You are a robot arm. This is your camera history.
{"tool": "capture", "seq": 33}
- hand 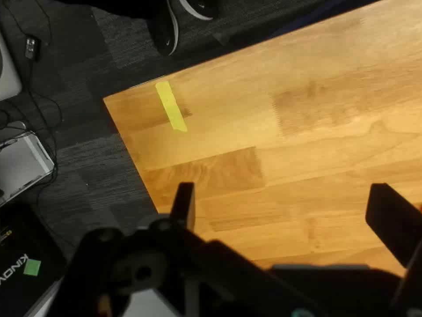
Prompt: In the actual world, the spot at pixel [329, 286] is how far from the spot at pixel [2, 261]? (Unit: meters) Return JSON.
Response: {"value_m": 2.06}

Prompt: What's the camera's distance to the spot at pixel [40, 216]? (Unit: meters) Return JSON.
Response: {"value_m": 1.97}

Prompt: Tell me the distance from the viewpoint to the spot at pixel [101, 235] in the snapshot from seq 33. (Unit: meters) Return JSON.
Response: {"value_m": 0.11}

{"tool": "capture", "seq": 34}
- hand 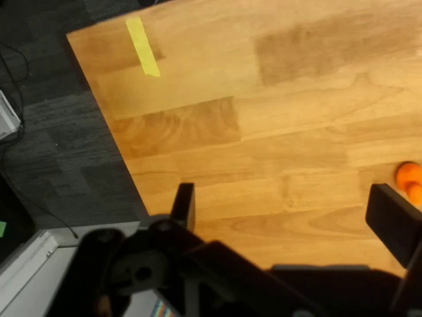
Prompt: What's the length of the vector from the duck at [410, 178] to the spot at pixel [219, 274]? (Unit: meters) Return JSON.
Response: {"value_m": 0.48}

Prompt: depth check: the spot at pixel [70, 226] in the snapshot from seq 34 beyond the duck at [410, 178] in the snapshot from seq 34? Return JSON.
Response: {"value": true}

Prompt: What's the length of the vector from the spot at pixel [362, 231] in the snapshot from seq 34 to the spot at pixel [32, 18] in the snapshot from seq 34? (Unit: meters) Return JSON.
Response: {"value_m": 1.46}

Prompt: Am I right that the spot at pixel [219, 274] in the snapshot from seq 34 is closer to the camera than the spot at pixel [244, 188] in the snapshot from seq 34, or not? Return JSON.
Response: {"value": true}

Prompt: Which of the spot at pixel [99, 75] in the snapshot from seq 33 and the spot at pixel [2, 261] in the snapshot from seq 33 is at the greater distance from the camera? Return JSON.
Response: {"value": "spot at pixel [2, 261] in the snapshot from seq 33"}

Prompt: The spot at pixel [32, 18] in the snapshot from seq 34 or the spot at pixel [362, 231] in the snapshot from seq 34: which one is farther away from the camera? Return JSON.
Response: {"value": "spot at pixel [32, 18] in the snapshot from seq 34"}

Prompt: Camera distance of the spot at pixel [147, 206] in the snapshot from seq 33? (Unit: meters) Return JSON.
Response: {"value_m": 1.72}

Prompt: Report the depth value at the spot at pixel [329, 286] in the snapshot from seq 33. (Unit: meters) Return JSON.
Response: {"value_m": 0.09}

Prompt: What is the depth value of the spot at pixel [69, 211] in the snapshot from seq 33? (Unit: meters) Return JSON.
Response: {"value_m": 1.89}

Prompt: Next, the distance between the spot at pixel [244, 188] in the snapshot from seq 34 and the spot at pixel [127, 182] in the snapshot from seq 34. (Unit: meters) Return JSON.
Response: {"value_m": 1.24}

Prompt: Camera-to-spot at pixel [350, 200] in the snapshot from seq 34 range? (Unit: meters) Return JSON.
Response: {"value_m": 0.54}

